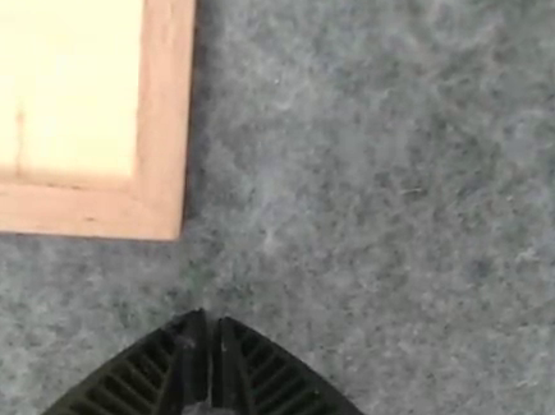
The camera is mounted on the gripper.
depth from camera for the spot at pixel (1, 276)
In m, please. 0.109
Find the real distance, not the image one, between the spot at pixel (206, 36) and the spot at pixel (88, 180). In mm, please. 36
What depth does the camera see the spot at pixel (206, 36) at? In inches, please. 4.5
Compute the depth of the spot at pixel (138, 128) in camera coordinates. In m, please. 0.112
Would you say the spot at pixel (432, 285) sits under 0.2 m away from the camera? yes
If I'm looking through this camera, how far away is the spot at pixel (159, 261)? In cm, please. 11.6
